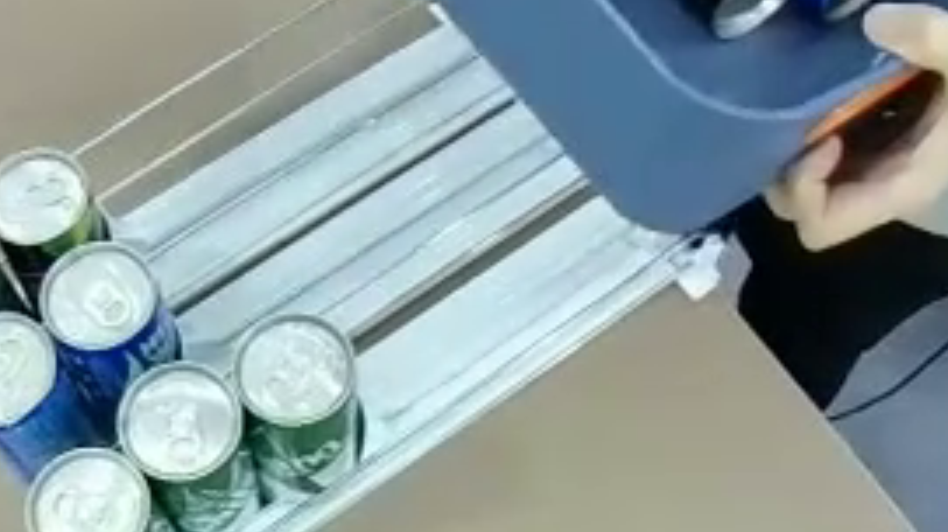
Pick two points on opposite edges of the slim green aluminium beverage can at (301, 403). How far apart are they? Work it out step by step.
Real size ≈ 4.7 cm
Edge pixels: (246, 411), (357, 397)
Size in pixels = √((357 − 246)² + (411 − 397)²) = 112 px
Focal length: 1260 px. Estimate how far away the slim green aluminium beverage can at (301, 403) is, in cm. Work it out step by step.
Depth = focal length × real size ÷ size in pixels = 1260 × 4.7 ÷ 112 = 52.9 cm
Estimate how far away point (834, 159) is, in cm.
43.0
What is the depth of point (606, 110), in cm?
44.2
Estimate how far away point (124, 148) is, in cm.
73.7
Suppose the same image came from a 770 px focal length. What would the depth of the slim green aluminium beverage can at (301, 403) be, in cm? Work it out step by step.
Depth = focal length × real size ÷ size in pixels = 770 × 4.7 ÷ 112 = 32.3 cm
